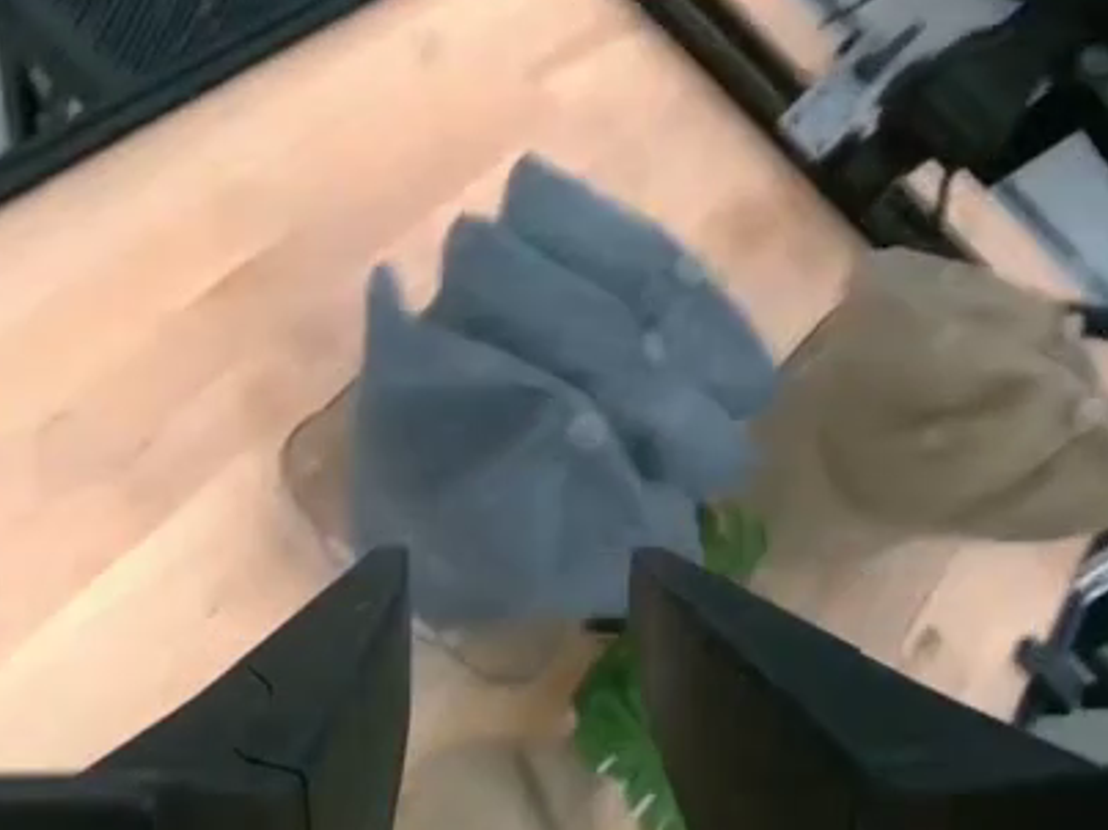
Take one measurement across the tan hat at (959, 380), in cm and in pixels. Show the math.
True size ≈ 15.8 cm
Opposite edges: (951, 534), (966, 265)
Apparent size = √((966 − 951)² + (534 − 265)²) = 269 px
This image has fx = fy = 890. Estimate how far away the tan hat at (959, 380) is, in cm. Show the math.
Depth = focal length × true size ÷ apparent size = 890 × 15.8 ÷ 269 = 52.3 cm
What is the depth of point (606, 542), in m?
0.39
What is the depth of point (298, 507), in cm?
52.7
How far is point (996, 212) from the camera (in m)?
0.85
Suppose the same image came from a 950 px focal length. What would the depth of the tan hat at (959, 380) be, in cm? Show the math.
Depth = focal length × true size ÷ apparent size = 950 × 15.8 ÷ 269 = 55.8 cm
